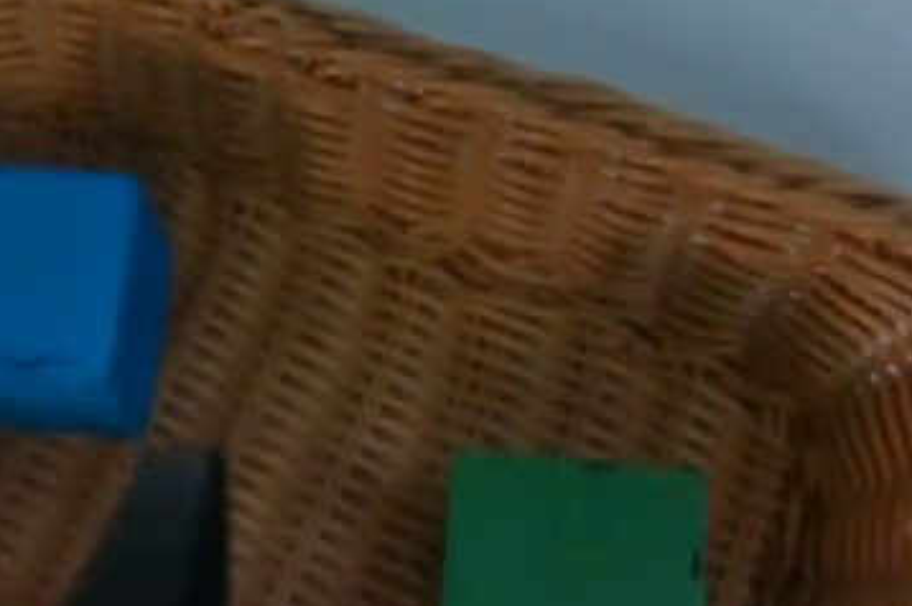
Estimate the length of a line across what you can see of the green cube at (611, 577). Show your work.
Real size: about 5.0 cm
Endpoints: (444, 577), (706, 577)
Size in the image = 706 - 444 = 262 px
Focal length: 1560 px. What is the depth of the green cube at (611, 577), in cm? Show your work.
Depth = focal length * real size / size in the image = 1560 * 5.0 / 262 = 29.8 cm
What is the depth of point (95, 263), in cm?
34.8
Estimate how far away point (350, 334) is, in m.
0.39
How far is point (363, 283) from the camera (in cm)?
39.3
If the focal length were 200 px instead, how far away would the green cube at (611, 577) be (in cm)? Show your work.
Depth = focal length * real size / size in the image = 200 * 5.0 / 262 = 3.8 cm
